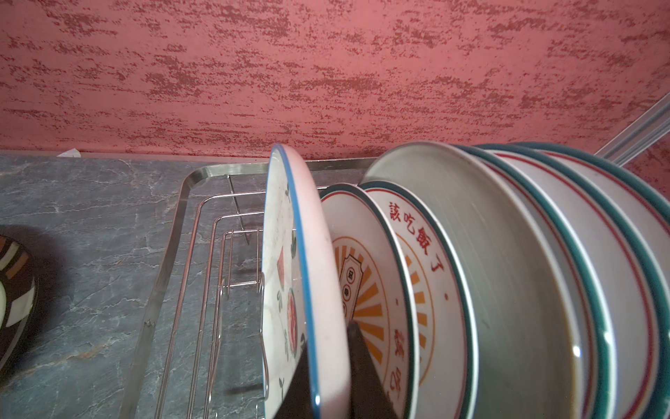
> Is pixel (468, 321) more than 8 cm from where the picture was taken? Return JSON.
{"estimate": true}
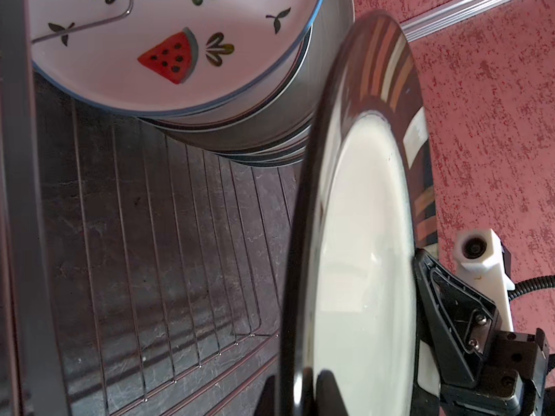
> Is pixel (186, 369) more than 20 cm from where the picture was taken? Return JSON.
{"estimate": true}
